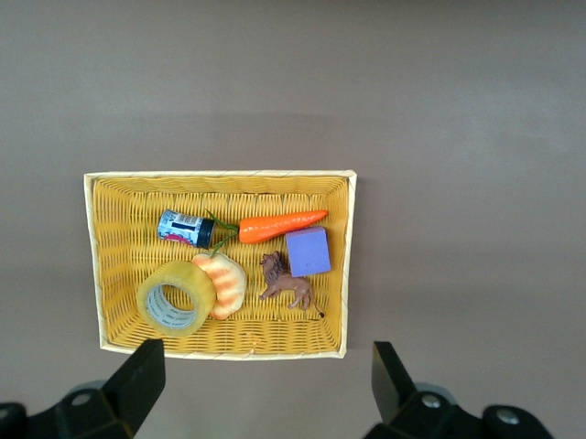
Q1. Left of the end effector or right of it, where's the yellow basket seen at (x=221, y=175)? Answer in a sentence.
A1. The yellow basket seen at (x=221, y=175) is positioned to the gripper's left.

Q2. Still short of the yellow basket seen at (x=221, y=175) after the jaws advance 810 mm straight ahead? Answer yes or no.
A2. No.

Q3. wrist cam: the yellow basket seen at (x=221, y=175) above or below the jaws' center line, how far
Answer in a sentence.
A3. For the arm to point straight at the yellow basket seen at (x=221, y=175), its up/down shift in the gripper's own frame is 85 mm up.

